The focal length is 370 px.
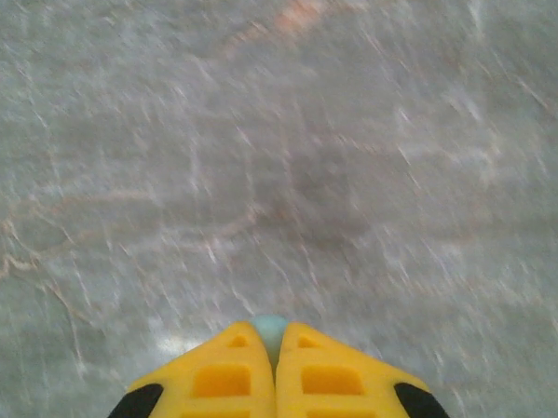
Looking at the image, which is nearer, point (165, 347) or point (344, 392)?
point (344, 392)

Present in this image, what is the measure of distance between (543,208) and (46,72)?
19.4 centimetres

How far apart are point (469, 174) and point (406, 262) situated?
1.53 inches

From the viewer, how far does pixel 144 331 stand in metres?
0.15

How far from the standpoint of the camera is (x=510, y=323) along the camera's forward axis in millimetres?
135

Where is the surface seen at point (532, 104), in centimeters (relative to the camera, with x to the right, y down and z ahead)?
(8.9, -3.6, 12.6)

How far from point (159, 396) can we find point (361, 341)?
9.7 cm

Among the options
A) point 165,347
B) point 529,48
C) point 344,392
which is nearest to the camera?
point 344,392

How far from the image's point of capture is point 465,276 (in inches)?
5.29

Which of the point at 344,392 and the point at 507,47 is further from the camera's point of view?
the point at 507,47

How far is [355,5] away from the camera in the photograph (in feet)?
0.42

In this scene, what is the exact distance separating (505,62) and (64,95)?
0.537 feet

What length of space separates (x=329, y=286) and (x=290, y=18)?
0.328 ft

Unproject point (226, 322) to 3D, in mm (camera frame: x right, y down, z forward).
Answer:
(-21, 45, 144)

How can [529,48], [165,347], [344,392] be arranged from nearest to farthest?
1. [344,392]
2. [529,48]
3. [165,347]

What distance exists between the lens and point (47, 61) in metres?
0.14

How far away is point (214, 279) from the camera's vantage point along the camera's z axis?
143 mm

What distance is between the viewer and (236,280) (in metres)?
0.14

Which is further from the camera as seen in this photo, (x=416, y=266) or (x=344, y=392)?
(x=416, y=266)

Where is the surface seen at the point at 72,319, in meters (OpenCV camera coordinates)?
(-0.086, 0.046, 0.150)

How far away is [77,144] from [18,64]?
0.04 metres

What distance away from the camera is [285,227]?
13.8 centimetres

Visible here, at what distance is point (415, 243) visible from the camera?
0.14m
